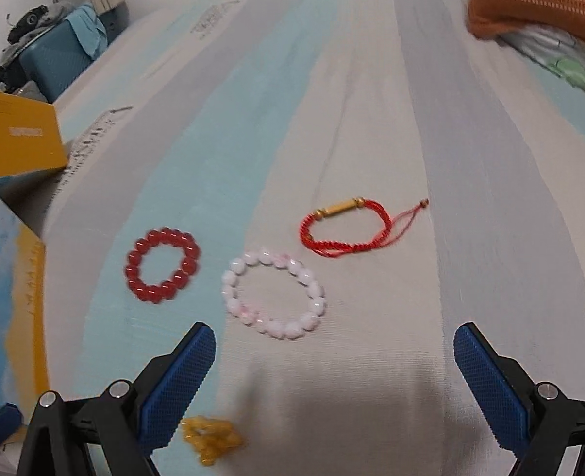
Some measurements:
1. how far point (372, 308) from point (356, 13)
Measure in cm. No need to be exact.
71
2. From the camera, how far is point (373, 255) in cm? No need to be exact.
21
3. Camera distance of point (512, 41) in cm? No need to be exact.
44
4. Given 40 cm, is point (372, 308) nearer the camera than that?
yes
